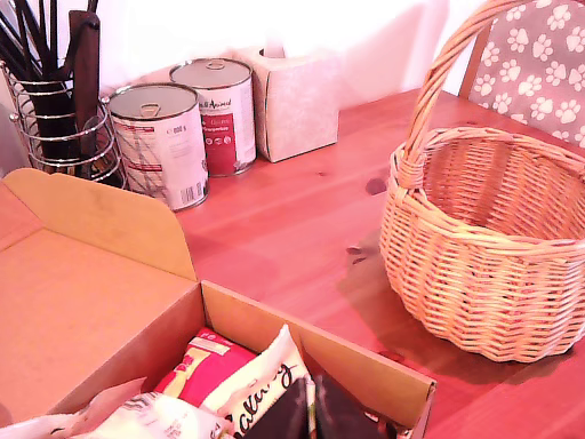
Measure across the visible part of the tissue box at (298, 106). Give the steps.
Real size ~ 12.4 cm
Edges: (285, 58), (310, 150)
Size in pixels = sqrt((310 - 285)**2 + (150 - 58)**2) = 95 px
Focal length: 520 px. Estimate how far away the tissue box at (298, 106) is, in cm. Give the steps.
Distance from the camera = focal length * real size / size in pixels = 520 * 12.4 / 95 = 67.9 cm
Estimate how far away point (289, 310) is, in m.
0.48
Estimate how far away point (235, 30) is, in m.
0.67
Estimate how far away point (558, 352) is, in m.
0.41
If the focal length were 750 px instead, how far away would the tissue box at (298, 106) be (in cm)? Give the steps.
Distance from the camera = focal length * real size / size in pixels = 750 * 12.4 / 95 = 97.9 cm
